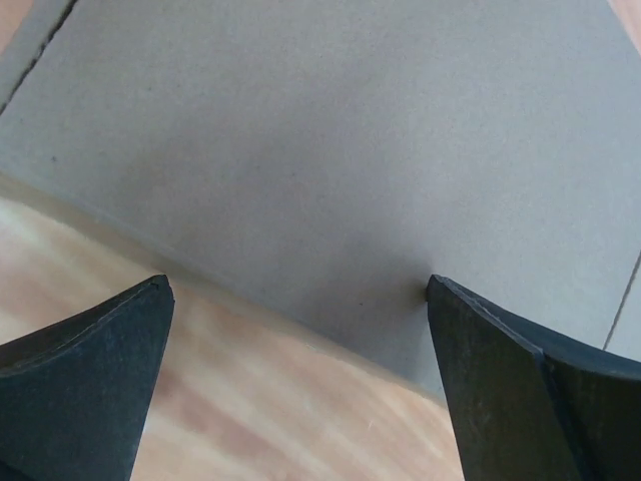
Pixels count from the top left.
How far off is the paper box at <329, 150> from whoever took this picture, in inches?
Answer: 5.4 inches
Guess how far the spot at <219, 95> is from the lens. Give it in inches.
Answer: 4.7 inches
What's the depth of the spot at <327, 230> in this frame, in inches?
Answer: 5.4 inches
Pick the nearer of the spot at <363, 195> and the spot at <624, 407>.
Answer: the spot at <624, 407>
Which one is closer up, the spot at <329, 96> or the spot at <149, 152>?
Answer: the spot at <149, 152>
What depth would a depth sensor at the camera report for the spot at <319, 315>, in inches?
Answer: 5.4 inches
